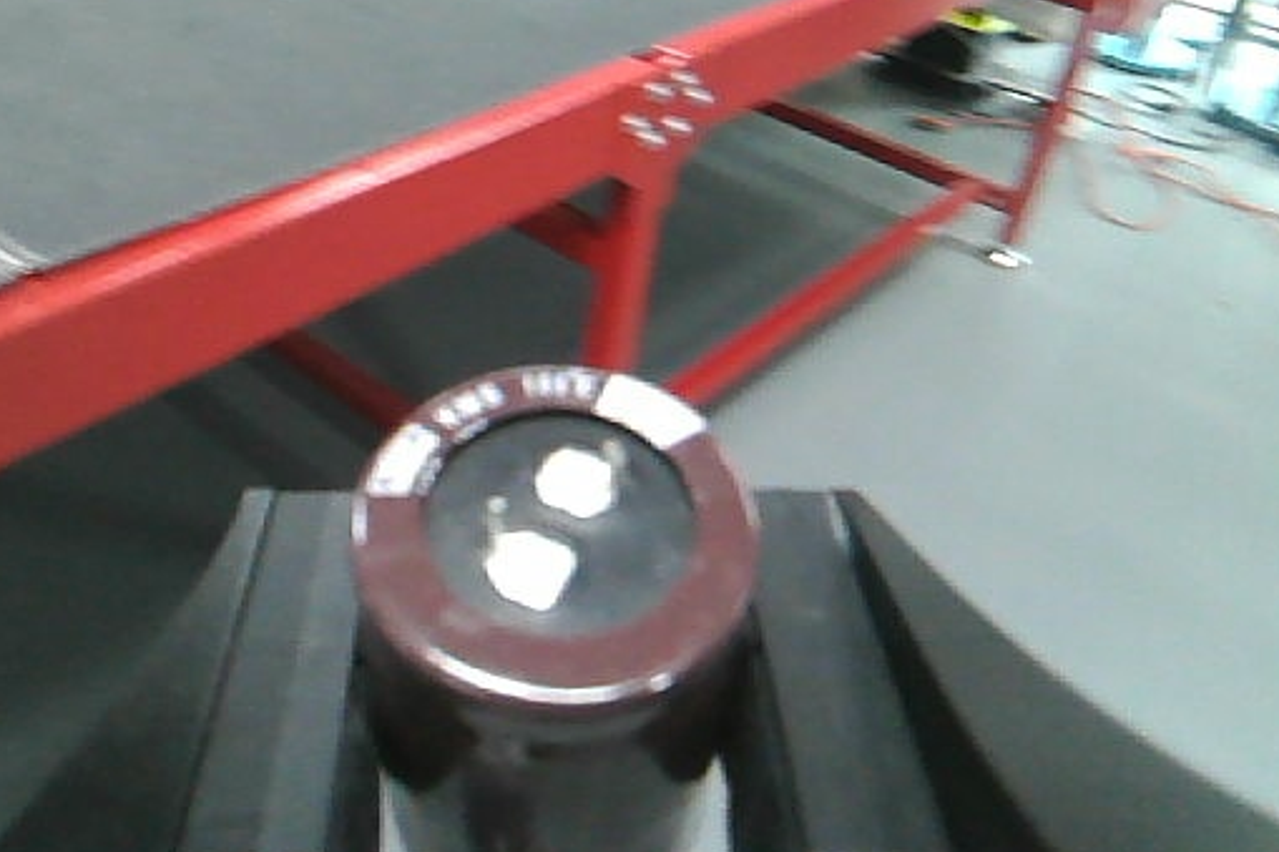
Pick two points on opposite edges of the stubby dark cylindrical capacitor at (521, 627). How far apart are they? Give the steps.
Physical size ≈ 2.8 cm
Edges: (363, 627), (742, 627)
Size in the image = 742 − 363 = 379 px
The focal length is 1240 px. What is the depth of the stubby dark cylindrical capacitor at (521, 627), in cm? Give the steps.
Distance from the camera = focal length × physical size ÷ size in the image = 1240 × 2.8 ÷ 379 = 9.2 cm
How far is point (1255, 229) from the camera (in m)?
3.410
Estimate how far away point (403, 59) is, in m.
0.948
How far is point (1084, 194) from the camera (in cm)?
344.4
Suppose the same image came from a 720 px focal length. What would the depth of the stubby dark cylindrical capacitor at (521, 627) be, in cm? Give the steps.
Distance from the camera = focal length × physical size ÷ size in the image = 720 × 2.8 ÷ 379 = 5.3 cm
